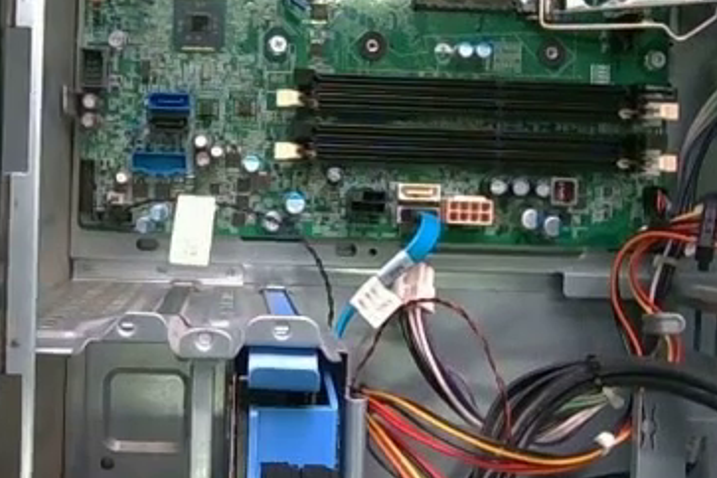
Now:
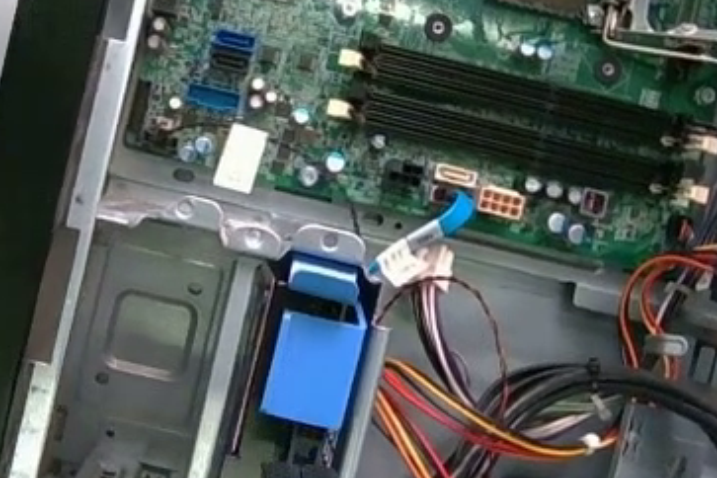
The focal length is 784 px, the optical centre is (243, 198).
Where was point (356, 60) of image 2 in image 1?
[294, 98]
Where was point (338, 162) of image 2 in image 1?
[298, 203]
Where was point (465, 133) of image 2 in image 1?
[419, 147]
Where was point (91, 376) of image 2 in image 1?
[96, 463]
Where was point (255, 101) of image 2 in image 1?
[202, 159]
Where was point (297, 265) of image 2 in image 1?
[254, 360]
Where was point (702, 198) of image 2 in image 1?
[671, 166]
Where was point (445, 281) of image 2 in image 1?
[429, 302]
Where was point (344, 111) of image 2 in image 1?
[292, 152]
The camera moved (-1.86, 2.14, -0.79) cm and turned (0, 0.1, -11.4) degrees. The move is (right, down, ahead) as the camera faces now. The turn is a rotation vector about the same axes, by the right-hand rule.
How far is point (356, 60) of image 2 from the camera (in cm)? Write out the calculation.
Match in image 1: (294, 98)
Lens distortion: small
Without the rotation = (294, 98) rotated by (0, -0.1, 11.4) degrees = (311, 110)
Shift in y = 110 - 60 = 50 px
Pixels from centre = 110 - 198 = -88 px
Depth = (focal length * move down - pixels from centre * move ahead) / shift = (784 * 2.14 - (-88) * (-0.79)) / 50 = (1677.76 - 69.52) / 50 = 1608.24 / 50 = 32.2 cm
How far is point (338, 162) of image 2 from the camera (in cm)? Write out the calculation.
Match in image 1: (298, 203)
Lens distortion: small
Without the rotation = (298, 203) rotated by (0, -0.1, 11.4) degrees = (295, 214)
Shift in y = 214 - 162 = 52 px
Pixels from centre = 214 - 198 = 16 px
Depth = (focal length * move down - pixels from centre * move ahead) / shift = (784 * 2.14 - 16 * (-0.79)) / 52 = (1677.76 - (-12.64)) / 52 = 1690.4 / 52 = 32.5 cm
